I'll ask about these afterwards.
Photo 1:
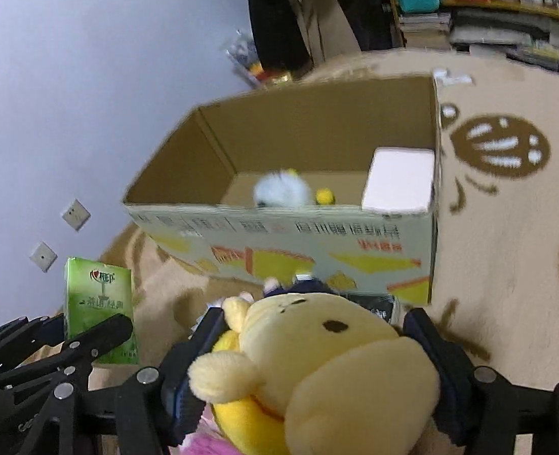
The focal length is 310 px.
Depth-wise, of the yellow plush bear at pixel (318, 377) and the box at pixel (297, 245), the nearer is the yellow plush bear.
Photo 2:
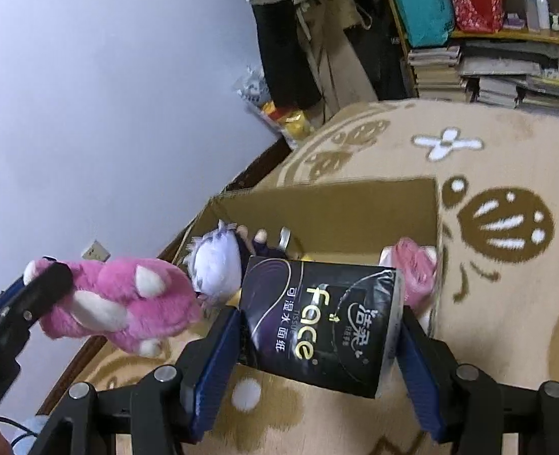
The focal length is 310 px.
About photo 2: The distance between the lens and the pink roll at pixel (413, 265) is 184 millimetres.
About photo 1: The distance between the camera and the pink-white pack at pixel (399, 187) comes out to 215 millimetres.
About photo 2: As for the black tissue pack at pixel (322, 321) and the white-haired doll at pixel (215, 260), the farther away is the white-haired doll.
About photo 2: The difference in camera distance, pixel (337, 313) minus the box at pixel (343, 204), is -182 millimetres.
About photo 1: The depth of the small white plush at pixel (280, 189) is 280 millimetres.
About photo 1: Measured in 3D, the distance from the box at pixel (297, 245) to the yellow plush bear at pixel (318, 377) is 130 millimetres.
